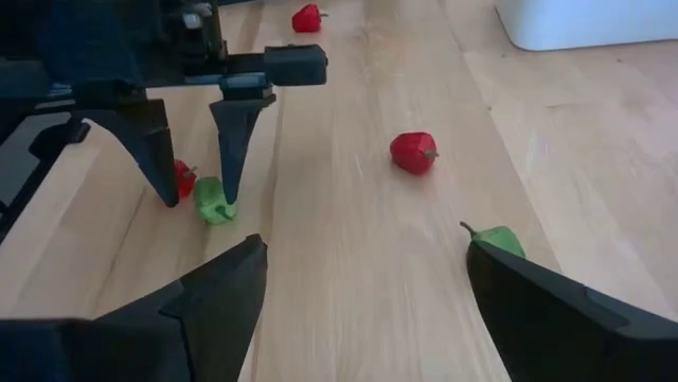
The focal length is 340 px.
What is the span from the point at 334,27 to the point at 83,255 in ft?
1.178

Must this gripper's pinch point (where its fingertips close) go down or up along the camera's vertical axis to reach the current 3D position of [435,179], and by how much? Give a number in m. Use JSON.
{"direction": "up", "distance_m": 0.028}

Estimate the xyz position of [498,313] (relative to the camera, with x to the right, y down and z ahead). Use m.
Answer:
(0.042, 0.032, 0.091)

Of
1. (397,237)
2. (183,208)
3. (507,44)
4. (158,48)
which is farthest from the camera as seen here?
(507,44)

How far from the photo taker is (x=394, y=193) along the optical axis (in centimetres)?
25.8

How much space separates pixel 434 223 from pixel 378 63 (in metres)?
0.206

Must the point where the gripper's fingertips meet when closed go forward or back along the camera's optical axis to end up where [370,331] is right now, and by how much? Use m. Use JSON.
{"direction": "forward", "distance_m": 0.091}

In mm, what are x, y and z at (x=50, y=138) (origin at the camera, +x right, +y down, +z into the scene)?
(-308, -57, 360)

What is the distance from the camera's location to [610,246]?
21.1 centimetres

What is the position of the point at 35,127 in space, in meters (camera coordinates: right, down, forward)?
(-0.338, -0.071, 0.377)

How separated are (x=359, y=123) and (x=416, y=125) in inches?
1.99

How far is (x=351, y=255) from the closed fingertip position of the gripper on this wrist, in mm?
126

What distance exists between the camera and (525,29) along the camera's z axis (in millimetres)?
330

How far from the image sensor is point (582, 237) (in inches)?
8.54

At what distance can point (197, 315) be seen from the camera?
0.062m

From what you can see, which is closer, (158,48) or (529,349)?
(529,349)

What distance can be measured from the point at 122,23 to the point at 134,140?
9.2 centimetres

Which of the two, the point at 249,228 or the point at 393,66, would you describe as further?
the point at 393,66

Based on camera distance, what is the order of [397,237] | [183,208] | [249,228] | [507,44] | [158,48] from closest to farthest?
[158,48]
[397,237]
[249,228]
[183,208]
[507,44]

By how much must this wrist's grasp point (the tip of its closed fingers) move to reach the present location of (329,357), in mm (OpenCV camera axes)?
(-17, 74, 85)

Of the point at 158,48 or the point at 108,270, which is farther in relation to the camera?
the point at 108,270

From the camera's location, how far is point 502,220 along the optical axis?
9.15 inches

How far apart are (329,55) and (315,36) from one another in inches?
2.04

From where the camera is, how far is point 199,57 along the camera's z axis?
0.194 meters

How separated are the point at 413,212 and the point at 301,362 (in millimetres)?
122

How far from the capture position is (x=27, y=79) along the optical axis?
0.595ft

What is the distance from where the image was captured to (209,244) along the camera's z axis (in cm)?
25.4
